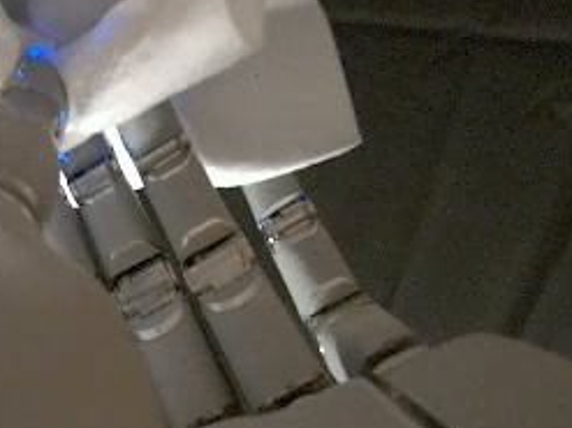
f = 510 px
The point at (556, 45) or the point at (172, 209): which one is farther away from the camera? The point at (556, 45)
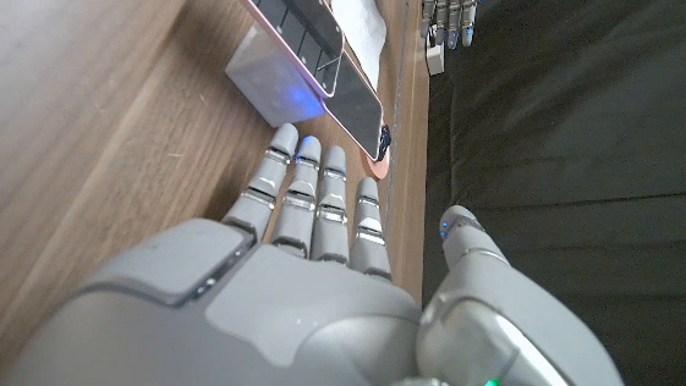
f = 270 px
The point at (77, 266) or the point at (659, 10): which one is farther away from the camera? The point at (659, 10)
